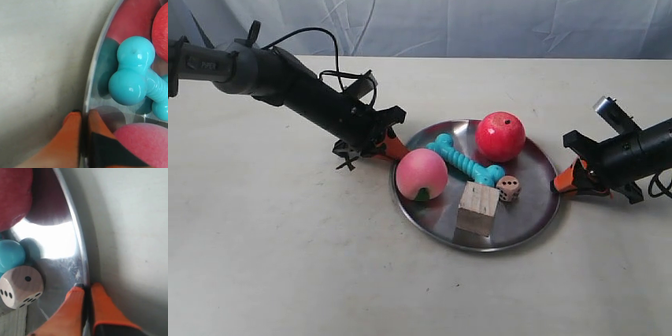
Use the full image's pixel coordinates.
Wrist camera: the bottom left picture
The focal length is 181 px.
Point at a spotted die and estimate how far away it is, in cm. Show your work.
Location: (21, 286)
Edges: (14, 268), (27, 305)
Size in pixels = sqrt((27 - 14)**2 + (305 - 268)**2) = 39 px
True size ~ 3.4 cm
Distance from the camera = focal length * true size / size in pixels = 181 * 3.4 / 39 = 15.8 cm
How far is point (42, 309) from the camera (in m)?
0.166
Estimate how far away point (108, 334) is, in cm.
6.4
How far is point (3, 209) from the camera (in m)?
0.124
